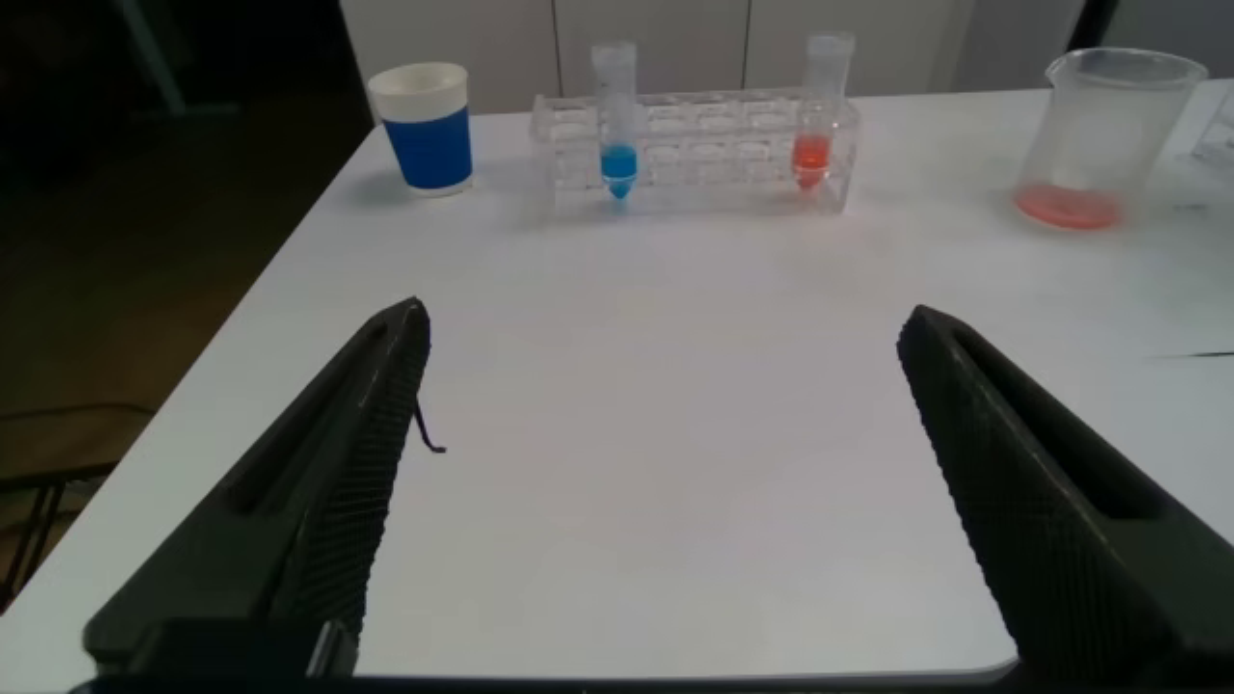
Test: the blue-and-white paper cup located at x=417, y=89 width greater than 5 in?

No

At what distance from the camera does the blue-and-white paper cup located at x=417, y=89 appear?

51.3 cm

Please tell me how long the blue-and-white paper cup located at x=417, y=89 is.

10.7 cm

